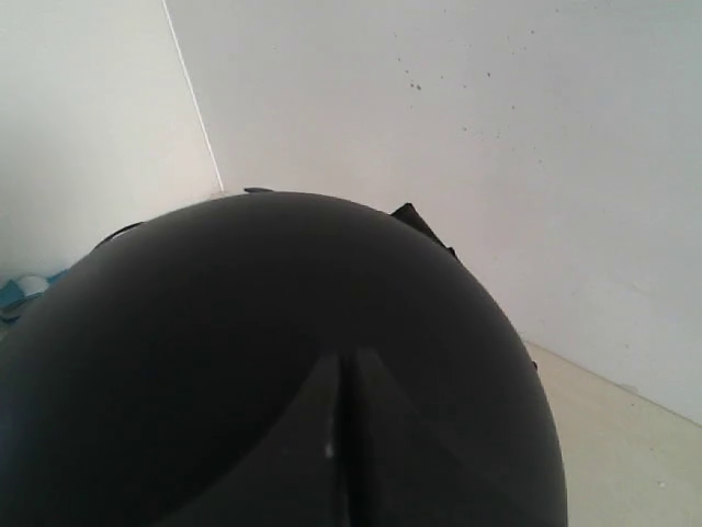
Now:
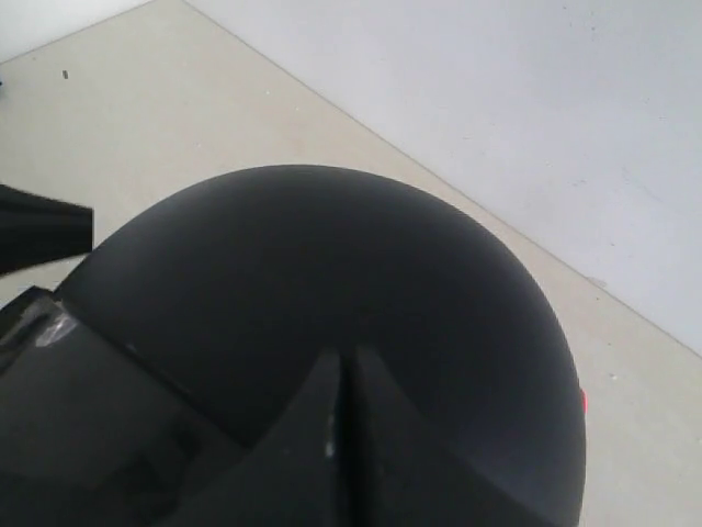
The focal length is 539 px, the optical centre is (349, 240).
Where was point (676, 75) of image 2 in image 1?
[617, 187]
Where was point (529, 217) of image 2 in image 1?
[548, 333]
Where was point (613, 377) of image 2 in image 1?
[661, 483]
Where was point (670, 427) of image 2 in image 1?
out of view
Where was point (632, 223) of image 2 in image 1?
[636, 323]
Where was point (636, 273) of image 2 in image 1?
[660, 373]
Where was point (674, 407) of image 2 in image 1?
out of view
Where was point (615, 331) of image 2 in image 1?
[657, 435]
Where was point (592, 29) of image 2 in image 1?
[540, 164]
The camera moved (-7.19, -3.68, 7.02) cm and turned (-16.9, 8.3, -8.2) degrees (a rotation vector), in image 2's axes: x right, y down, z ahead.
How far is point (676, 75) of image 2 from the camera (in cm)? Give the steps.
Match in image 1: (617, 187)
Lens distortion: small
Without the rotation = (617, 187) rotated by (16.9, -8.3, 8.2) degrees = (555, 61)
Parallax in x = 555 - 676 = -121 px
Pixels from centre = 555 - 349 = 206 px
Depth = (focal length * move right - pixels from centre * move ahead) / parallax = (539 * (-7.19) - 206 * 7.02) / (-121) = (-3875.41 - 1446.12) / (-121) = -5321.53 / (-121) = 44.0 cm
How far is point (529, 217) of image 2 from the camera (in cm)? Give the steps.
Match in image 1: (548, 333)
Lens distortion: small
Without the rotation = (548, 333) rotated by (16.9, -8.3, 8.2) degrees = (458, 193)
Parallax in x = 458 - 529 = -71 px
Pixels from centre = 458 - 349 = 109 px
Depth = (focal length * move right - pixels from centre * move ahead) / parallax = (539 * (-7.19) - 109 * 7.02) / (-71) = (-3875.41 - 765.18) / (-71) = -4640.59 / (-71) = 65.4 cm
